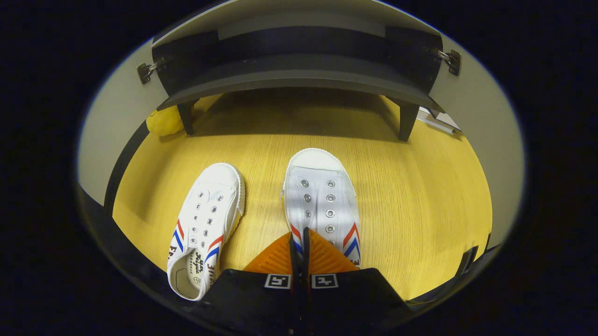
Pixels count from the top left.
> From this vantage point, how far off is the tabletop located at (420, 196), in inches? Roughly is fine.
7 in
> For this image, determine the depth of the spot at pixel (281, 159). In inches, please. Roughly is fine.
9 in
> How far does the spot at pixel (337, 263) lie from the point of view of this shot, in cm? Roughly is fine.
9 cm
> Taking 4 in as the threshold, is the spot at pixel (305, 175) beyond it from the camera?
Yep
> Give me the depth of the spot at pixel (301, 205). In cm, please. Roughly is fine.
15 cm
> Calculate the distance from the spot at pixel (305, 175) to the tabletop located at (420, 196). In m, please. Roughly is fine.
0.19 m
